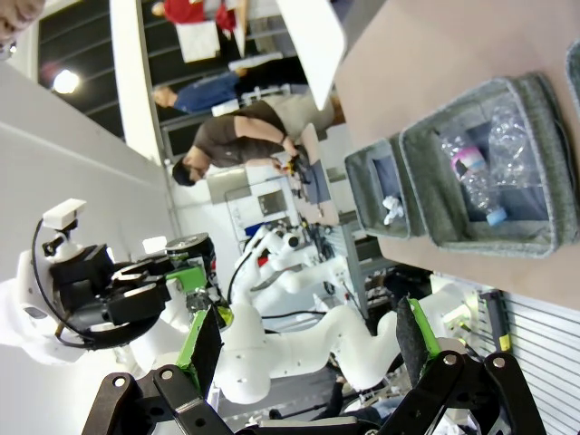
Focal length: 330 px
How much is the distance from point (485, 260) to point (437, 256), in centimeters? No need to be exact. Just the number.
17
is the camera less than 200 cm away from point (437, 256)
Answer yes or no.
Yes
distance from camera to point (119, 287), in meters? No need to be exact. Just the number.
0.32
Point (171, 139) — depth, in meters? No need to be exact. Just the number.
5.84
